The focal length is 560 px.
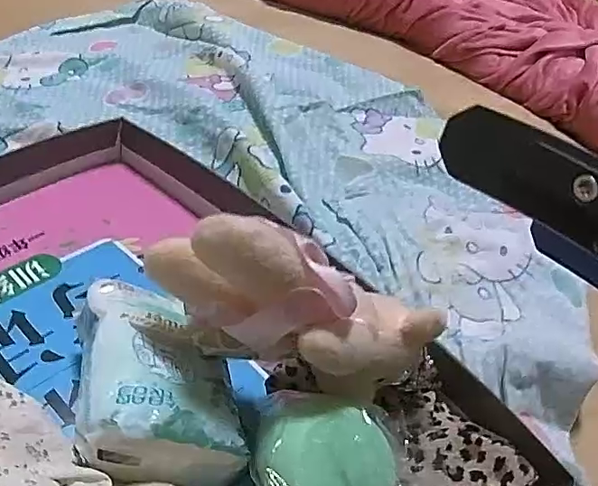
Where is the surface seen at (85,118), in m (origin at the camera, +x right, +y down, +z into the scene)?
(-0.145, -0.096, 0.374)

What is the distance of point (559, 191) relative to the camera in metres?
0.104

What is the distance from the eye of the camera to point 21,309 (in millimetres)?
222

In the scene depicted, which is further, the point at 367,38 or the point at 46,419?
the point at 367,38

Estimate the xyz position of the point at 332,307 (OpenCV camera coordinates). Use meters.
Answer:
(0.010, 0.018, 0.158)

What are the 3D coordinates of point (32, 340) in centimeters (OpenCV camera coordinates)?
(-11.0, 3.8, 21.0)

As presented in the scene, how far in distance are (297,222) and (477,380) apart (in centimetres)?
12.2

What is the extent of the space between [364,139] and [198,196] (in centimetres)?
16.6

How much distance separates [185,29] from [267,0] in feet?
0.789

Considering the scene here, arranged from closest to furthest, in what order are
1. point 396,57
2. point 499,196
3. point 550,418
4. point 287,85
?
point 499,196 → point 550,418 → point 287,85 → point 396,57

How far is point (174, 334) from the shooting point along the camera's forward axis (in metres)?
0.184

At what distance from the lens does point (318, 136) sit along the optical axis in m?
0.394

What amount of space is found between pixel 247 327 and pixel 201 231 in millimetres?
33

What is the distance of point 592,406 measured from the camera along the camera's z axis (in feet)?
0.931

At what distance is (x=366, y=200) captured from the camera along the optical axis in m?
0.349

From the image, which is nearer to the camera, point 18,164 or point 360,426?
point 360,426

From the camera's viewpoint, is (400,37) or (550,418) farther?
(400,37)

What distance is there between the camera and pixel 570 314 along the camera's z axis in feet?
0.979

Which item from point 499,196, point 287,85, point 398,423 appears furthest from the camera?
point 287,85

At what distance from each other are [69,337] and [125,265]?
53mm

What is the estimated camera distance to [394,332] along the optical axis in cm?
18.4

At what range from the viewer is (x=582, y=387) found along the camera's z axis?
0.260m

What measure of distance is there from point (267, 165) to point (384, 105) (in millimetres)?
188
